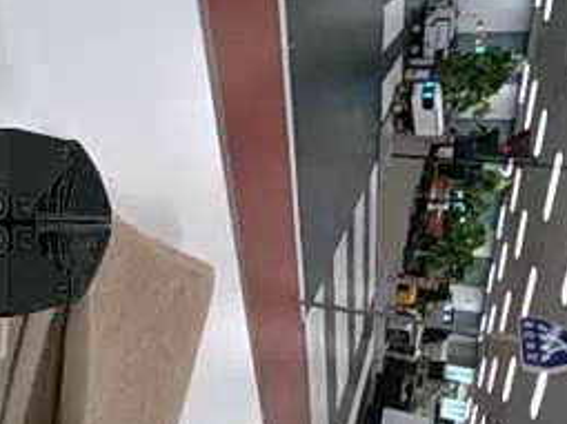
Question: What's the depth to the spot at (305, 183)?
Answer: That's 3.69 m.

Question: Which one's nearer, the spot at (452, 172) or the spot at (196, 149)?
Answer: The nearer one is the spot at (196, 149).

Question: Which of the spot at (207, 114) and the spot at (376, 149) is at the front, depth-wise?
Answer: The spot at (207, 114) is closer to the camera.

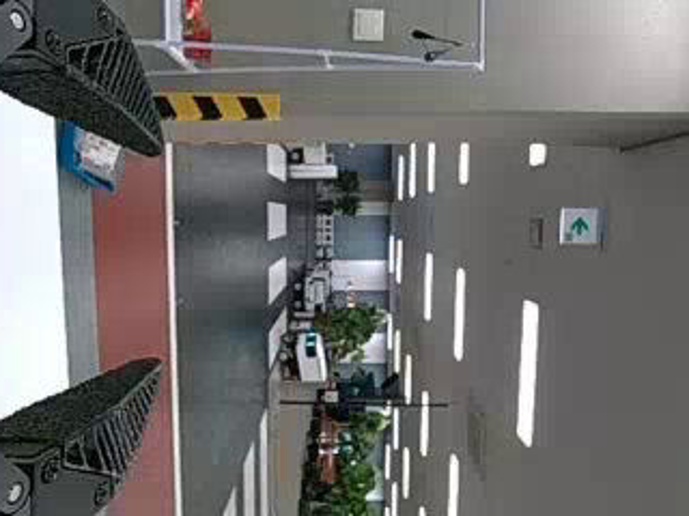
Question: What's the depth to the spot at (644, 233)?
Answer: That's 2.52 m.

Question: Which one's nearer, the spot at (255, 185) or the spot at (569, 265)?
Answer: The nearer one is the spot at (569, 265).

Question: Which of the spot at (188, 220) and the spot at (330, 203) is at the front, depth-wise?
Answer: The spot at (188, 220) is closer to the camera.

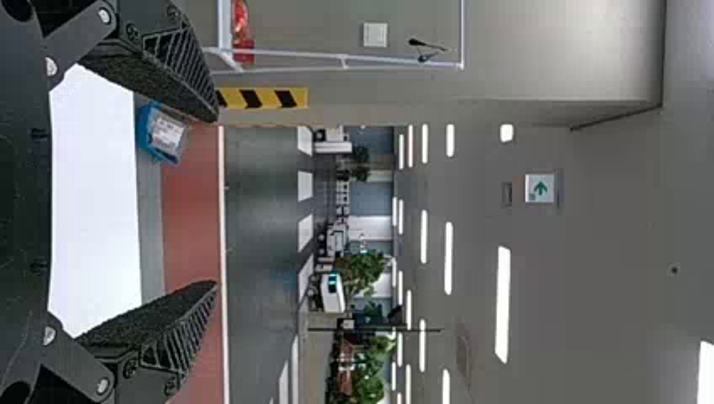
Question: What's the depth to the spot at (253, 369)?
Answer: That's 3.83 m.

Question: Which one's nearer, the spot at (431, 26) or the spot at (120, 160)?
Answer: The nearer one is the spot at (120, 160).

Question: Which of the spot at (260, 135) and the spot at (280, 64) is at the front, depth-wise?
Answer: The spot at (280, 64) is closer to the camera.

